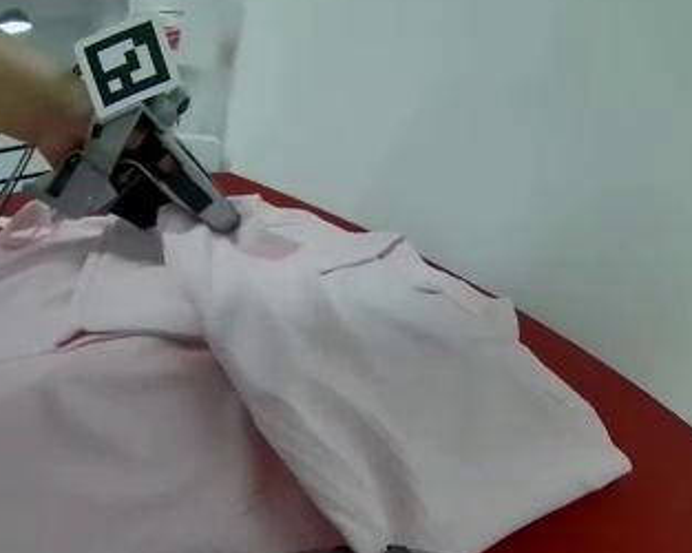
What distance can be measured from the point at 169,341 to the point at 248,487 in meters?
0.10

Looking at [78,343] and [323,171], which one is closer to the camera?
[78,343]

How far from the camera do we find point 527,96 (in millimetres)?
373

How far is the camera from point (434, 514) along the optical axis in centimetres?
10.6

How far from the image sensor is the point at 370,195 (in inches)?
22.45

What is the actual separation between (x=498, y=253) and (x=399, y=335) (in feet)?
0.82

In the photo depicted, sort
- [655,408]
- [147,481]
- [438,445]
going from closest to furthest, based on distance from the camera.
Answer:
[147,481] < [438,445] < [655,408]

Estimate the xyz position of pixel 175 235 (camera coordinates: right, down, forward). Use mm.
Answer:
(-140, -39, 275)

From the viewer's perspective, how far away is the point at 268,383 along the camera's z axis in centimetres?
14.4

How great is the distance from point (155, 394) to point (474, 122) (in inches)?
18.07

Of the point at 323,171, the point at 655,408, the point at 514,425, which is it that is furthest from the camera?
the point at 323,171

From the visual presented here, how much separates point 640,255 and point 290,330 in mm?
352

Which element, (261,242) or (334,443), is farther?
(261,242)

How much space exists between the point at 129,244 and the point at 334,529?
29.2cm

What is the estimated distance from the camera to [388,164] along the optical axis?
1.767 ft

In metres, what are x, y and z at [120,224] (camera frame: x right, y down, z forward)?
(-0.228, -0.065, 0.325)

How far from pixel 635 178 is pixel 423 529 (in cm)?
38.8

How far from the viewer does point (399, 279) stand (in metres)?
0.36

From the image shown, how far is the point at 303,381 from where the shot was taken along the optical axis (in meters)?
0.15

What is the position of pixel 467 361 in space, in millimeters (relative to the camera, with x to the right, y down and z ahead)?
(81, 54, 210)

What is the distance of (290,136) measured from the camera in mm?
725

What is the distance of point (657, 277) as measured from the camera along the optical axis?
27.3 cm

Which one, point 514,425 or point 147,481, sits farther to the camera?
point 514,425
